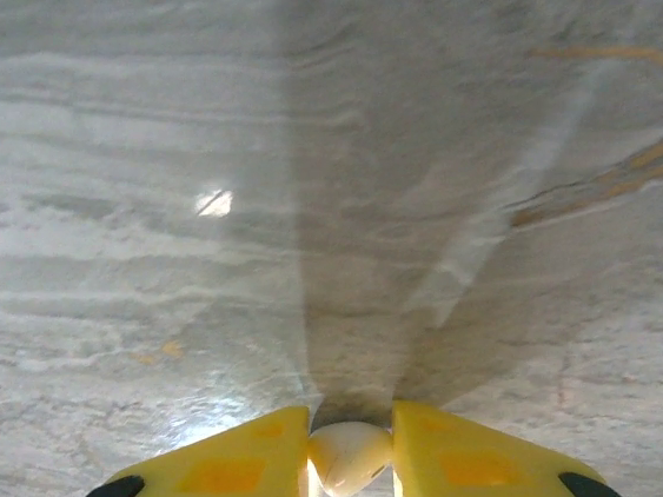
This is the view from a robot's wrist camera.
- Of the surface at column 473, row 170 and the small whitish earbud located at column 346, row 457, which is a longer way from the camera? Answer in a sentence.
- It would be the small whitish earbud located at column 346, row 457.
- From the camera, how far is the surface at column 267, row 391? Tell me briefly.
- 0.094 metres or so.
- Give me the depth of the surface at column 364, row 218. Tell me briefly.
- Depth: 0.066 metres.
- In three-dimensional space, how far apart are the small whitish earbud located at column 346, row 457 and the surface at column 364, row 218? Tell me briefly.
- Roughly 0.050 metres in a straight line.
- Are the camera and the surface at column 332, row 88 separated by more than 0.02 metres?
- Yes
